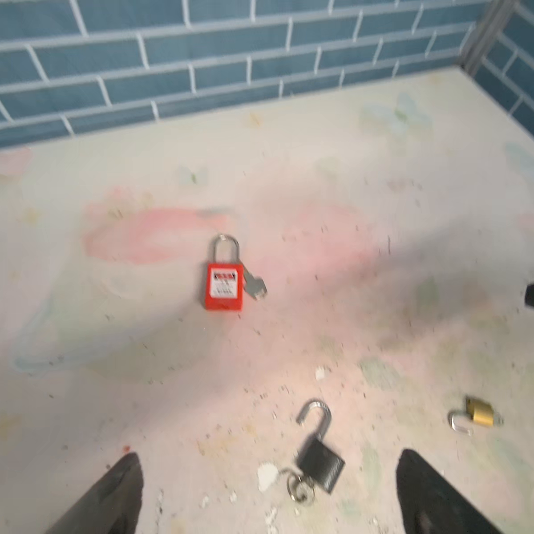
From the gripper camera's point of view, where exactly is the curved steel shackle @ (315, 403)? Please answer with x, y, z in inches using the axes x right, y up, z backward.
=> (1.9, -4.0, -11.5)
